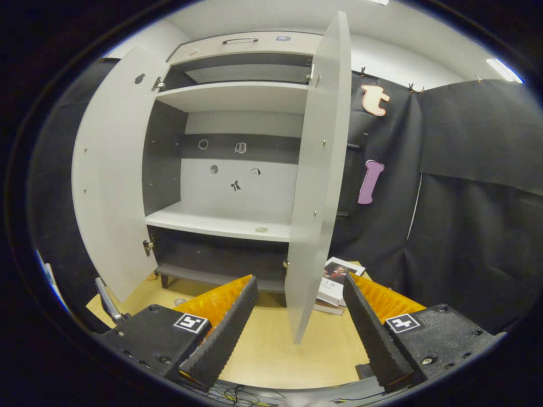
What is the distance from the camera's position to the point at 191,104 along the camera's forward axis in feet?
1.711

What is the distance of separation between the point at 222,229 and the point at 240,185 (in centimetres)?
25.7

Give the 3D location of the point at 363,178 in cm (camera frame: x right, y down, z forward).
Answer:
(50.6, -15.9, 89.7)

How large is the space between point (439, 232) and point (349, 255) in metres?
0.604

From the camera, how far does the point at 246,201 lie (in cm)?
71.8

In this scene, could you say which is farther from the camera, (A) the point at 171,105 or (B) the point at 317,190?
(A) the point at 171,105

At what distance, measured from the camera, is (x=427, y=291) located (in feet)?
2.083

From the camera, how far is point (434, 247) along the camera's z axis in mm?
675

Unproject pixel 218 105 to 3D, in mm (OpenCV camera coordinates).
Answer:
(-207, -403, 551)

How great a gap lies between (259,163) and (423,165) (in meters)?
0.954

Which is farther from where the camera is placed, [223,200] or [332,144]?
[223,200]

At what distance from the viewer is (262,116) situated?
2.039ft

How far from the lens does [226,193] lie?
2.354 feet

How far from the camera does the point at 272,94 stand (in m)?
0.442

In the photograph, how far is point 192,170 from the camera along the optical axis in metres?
0.705

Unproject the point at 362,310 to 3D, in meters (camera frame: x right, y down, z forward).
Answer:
(0.054, 0.075, 0.082)

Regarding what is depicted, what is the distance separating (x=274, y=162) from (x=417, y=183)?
0.886m

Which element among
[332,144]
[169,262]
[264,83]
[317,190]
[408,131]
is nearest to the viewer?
[332,144]

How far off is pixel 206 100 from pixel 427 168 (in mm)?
1174

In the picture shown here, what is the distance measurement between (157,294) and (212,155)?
0.689 metres

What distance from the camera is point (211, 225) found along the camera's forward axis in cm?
52.0

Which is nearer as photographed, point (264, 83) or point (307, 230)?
point (307, 230)

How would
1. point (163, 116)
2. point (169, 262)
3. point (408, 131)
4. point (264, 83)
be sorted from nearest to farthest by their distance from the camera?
point (264, 83) → point (163, 116) → point (169, 262) → point (408, 131)
